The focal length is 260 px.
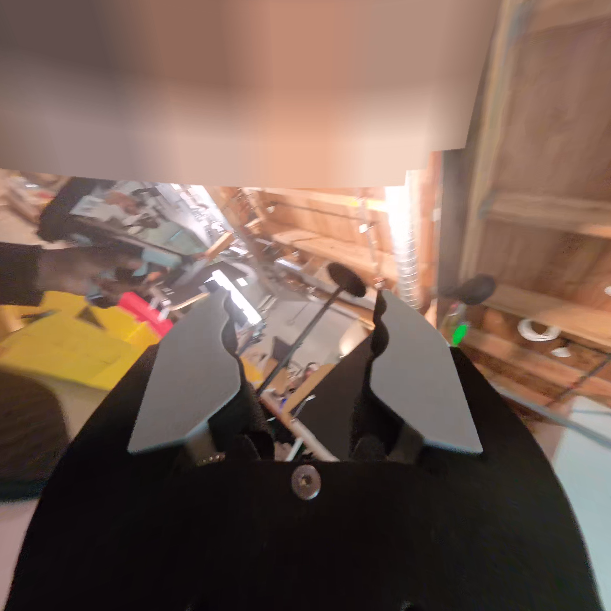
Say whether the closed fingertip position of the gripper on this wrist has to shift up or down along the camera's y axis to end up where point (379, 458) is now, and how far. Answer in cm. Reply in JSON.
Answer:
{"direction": "down", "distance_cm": 4.2}

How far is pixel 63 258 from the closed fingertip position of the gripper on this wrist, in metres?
0.354

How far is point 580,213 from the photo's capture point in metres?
1.957

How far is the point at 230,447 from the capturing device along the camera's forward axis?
0.060 meters

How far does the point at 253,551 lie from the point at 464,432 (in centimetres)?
5.3

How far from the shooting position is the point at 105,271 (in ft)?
1.095

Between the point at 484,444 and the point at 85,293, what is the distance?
44.4 cm

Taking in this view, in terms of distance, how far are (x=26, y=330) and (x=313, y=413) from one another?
1.981 feet

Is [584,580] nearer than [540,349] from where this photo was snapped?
Yes

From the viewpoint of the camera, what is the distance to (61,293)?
0.536 metres

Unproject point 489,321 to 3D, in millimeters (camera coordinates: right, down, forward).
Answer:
(2721, 232, 3783)

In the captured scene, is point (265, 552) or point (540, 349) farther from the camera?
point (540, 349)

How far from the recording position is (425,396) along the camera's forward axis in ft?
0.235

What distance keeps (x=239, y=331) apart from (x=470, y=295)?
9.035 feet

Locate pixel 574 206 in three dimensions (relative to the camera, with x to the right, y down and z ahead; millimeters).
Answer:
(2107, -773, 2005)

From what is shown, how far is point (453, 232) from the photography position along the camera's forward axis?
6.695ft

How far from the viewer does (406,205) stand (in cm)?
216.8

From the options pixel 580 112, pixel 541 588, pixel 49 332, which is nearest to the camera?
pixel 541 588

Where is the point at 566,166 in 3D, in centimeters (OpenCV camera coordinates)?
(196.6, -104.4, 193.0)

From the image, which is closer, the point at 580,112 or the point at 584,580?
the point at 584,580

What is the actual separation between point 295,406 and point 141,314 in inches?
26.16

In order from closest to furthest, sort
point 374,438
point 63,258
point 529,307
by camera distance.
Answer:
point 374,438 < point 63,258 < point 529,307

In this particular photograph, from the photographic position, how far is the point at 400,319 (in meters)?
0.102

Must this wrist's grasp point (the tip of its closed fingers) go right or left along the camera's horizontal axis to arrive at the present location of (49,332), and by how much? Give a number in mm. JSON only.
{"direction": "left", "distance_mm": 380}

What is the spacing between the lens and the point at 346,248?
4.460 meters

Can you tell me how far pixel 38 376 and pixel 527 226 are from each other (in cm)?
336.5

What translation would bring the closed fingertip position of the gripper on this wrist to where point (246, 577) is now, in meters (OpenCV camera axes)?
(-0.009, 0.050, -0.106)
